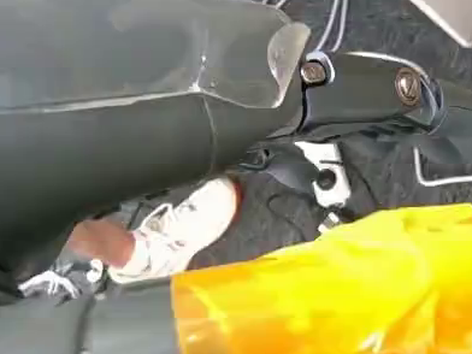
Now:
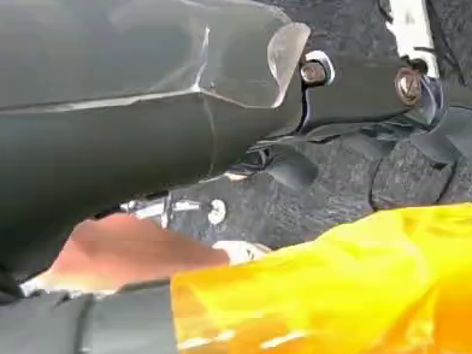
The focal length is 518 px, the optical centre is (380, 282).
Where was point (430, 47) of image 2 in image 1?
[336, 158]
